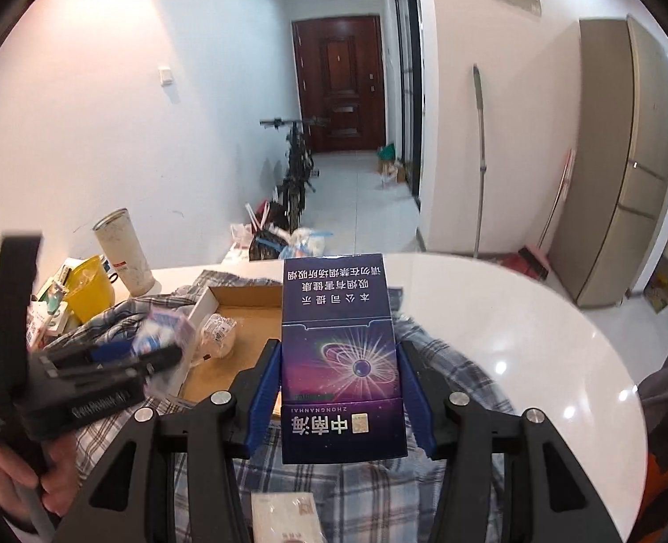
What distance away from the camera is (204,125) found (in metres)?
1.266

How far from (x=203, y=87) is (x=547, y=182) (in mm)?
2083

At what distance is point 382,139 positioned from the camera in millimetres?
3642

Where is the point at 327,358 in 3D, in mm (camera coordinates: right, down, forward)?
(-3, 36, 109)

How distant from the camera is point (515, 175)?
1208 mm

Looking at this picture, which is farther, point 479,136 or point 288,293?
point 479,136

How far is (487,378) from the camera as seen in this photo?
25.4 centimetres

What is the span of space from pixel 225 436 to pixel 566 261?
194.0cm

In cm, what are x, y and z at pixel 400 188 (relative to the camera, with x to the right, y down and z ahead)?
(68.0, -85.4, 264.2)

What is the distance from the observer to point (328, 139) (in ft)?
12.154

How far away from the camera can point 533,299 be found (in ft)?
1.196

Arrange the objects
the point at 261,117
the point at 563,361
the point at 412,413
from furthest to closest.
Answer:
1. the point at 261,117
2. the point at 563,361
3. the point at 412,413

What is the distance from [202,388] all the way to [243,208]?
1.769 meters

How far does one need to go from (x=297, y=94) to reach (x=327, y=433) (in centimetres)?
406.6

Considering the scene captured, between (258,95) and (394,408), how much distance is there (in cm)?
256.4

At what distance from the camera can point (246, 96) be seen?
5.718 feet

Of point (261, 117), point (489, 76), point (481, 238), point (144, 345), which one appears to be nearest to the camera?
point (144, 345)

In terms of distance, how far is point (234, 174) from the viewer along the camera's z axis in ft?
5.597

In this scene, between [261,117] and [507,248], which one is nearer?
[507,248]

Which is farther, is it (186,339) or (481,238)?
(481,238)

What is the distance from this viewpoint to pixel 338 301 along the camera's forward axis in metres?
0.122

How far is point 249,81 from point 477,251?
211.8 cm

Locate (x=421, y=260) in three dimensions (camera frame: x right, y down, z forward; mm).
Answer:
(157, -20, 470)
